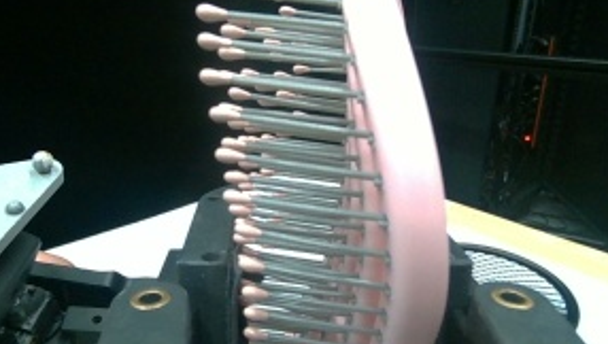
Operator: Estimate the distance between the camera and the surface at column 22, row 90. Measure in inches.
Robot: 38.2
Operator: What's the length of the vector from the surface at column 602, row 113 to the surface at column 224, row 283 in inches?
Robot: 74.3
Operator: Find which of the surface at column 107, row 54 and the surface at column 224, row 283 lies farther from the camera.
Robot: surface at column 107, row 54
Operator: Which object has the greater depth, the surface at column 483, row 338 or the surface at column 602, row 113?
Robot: surface at column 602, row 113
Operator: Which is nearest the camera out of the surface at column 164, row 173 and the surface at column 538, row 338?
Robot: surface at column 538, row 338
